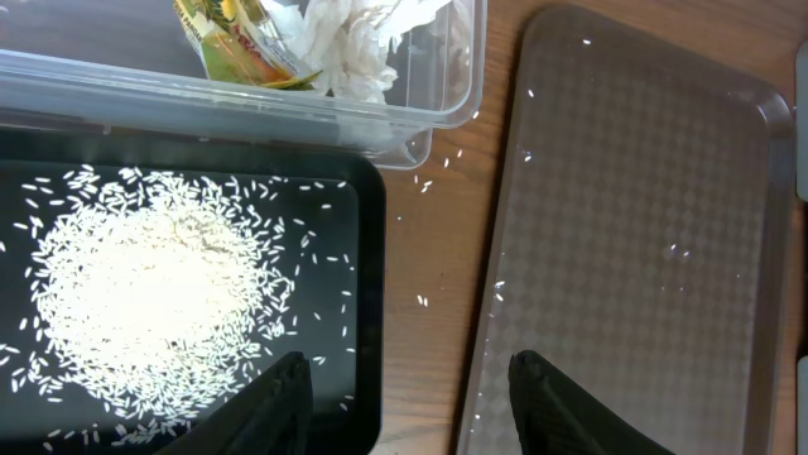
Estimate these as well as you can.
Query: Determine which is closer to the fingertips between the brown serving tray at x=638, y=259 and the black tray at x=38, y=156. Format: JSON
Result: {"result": "black tray"}
